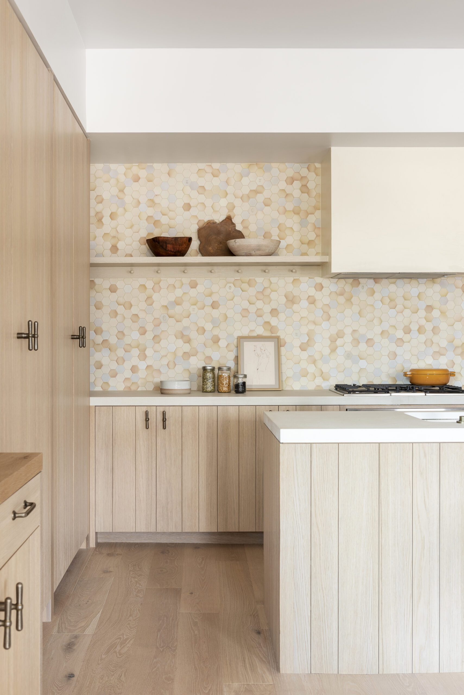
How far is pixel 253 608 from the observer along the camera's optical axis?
98.1 inches

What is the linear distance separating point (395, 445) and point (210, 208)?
7.53 ft

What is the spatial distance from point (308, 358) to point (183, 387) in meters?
0.91

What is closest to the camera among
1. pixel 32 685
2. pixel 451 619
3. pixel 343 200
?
pixel 32 685

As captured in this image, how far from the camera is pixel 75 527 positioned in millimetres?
2844

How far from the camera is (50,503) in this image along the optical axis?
90.1 inches

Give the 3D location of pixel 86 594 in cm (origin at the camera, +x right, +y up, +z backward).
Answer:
(-71, -121, -263)

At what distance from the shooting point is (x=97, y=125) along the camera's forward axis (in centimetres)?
310

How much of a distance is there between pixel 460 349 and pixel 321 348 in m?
0.98

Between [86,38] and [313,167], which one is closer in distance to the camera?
[86,38]

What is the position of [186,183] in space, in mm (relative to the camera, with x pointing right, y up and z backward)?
(-309, 1126, -3676)

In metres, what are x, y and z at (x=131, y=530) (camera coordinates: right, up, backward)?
(-0.61, -1.11, -3.26)

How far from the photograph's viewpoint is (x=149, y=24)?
2861mm

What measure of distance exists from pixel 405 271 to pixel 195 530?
2053 millimetres

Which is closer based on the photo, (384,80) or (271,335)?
(384,80)

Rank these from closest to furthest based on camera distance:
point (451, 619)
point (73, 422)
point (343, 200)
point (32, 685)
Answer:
point (32, 685) < point (451, 619) < point (73, 422) < point (343, 200)

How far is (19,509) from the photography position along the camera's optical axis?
1.07 metres

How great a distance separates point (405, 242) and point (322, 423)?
178cm

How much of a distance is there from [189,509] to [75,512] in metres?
0.72

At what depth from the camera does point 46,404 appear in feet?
7.32

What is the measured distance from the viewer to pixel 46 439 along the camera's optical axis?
7.34 ft

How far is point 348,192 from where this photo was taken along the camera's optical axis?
3334mm

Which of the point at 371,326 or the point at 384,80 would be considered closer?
the point at 384,80
